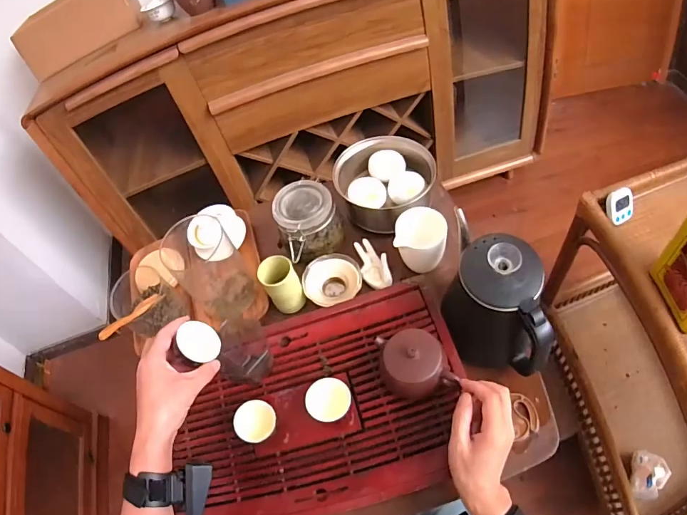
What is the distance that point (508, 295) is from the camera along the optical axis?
476 mm

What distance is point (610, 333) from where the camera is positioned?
103.4cm

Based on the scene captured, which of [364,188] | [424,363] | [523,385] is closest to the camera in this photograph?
[424,363]

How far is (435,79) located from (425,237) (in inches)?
26.73

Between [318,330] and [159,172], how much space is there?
81.5cm

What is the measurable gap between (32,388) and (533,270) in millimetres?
1239

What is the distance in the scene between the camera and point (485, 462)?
0.399m

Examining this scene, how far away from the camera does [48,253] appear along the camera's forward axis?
42.22 inches

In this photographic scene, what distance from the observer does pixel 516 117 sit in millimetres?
1740

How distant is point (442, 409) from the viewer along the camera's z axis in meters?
0.511

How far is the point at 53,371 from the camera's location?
136.1cm

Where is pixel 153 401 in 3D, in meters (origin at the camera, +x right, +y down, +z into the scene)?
(-0.187, 0.142, 0.387)

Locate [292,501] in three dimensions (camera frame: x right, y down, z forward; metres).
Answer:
(-0.056, 0.299, 0.476)

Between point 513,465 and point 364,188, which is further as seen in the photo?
point 364,188

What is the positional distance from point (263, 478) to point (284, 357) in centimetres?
16.9

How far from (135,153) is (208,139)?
1.008 feet

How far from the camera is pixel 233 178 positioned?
1168 mm

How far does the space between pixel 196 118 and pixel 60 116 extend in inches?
13.34

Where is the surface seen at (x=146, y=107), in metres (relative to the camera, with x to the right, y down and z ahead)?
(-0.584, -0.469, 1.183)

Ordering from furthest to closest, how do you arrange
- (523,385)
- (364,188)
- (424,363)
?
(364,188) > (523,385) > (424,363)

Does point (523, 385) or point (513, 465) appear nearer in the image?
point (513, 465)

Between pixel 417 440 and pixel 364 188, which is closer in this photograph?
pixel 417 440

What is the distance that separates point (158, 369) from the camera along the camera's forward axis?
0.408 metres
